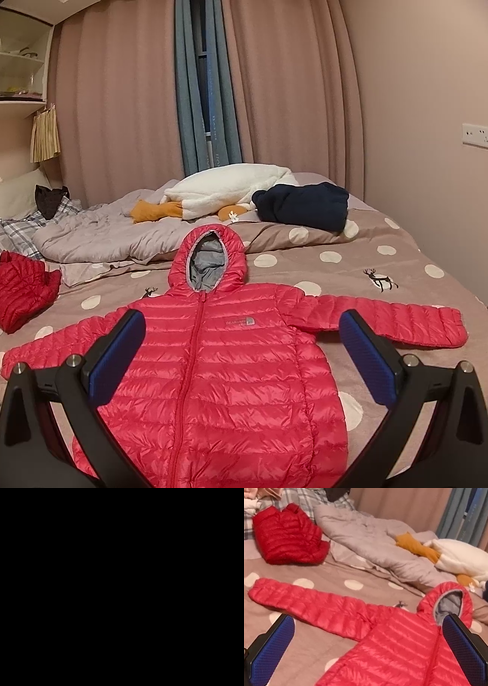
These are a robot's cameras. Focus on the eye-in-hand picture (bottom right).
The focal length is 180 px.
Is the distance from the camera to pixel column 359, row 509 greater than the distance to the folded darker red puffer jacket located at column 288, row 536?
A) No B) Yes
B) Yes
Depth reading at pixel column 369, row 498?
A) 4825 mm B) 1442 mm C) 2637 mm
B) 1442 mm
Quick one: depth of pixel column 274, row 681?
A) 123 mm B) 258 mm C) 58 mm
B) 258 mm
